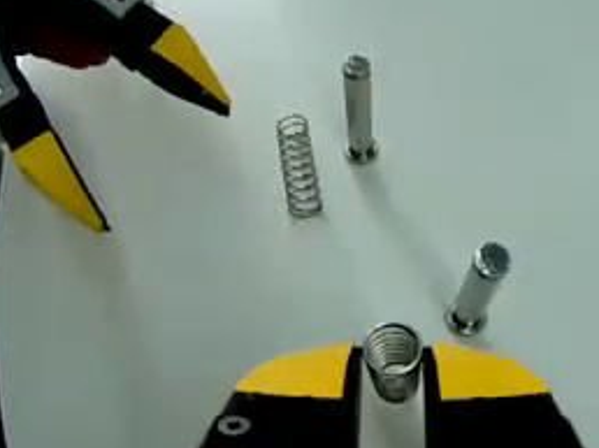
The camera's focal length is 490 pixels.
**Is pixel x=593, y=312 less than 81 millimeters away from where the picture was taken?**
nope

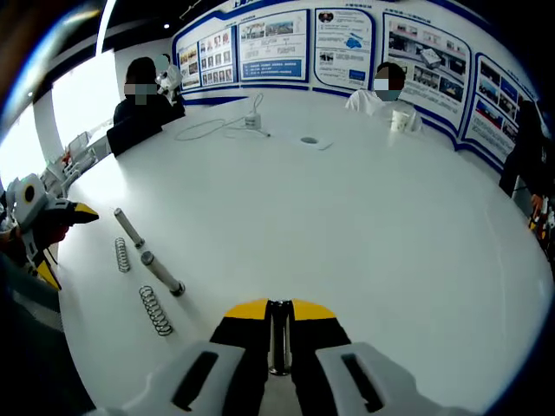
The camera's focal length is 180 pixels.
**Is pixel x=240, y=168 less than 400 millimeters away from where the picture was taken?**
yep

